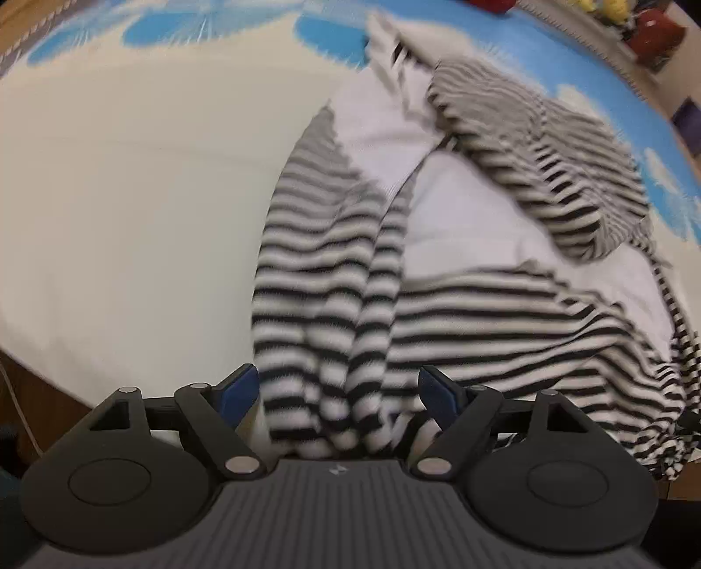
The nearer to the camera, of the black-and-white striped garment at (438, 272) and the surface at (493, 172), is the black-and-white striped garment at (438, 272).
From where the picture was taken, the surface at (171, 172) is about 209 millimetres away.
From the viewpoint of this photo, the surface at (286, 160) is 228 millimetres away.
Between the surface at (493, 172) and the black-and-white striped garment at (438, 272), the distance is 121 millimetres.
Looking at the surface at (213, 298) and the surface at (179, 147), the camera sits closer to the surface at (213, 298).
